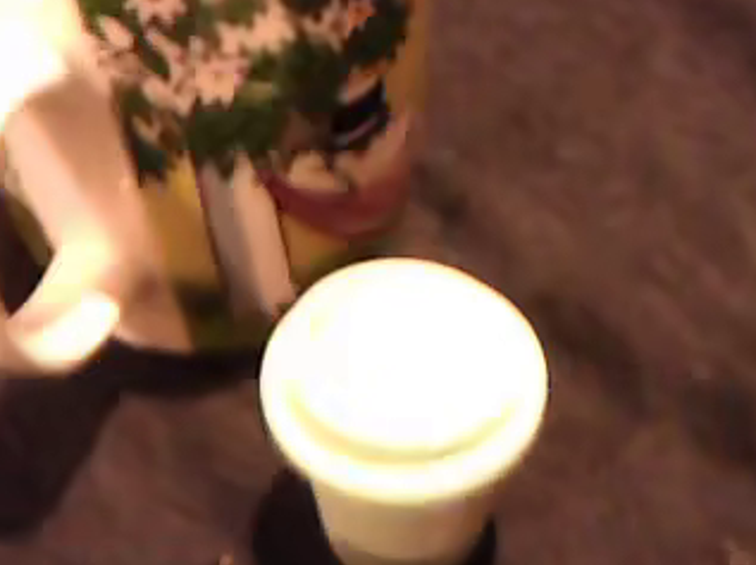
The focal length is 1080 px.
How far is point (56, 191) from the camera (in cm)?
15.7
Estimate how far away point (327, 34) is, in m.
0.15
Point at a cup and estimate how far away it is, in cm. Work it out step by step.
Location: (401, 375)
Edge pixels: (269, 344), (506, 477)
Span in pixels = √((506 - 269)² + (477 - 344)²) = 272 px
Real span ≈ 3.5 cm
Depth = focal length · real span / span in pixels = 1080 · 3.5 / 272 = 13.9 cm
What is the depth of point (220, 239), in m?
0.17
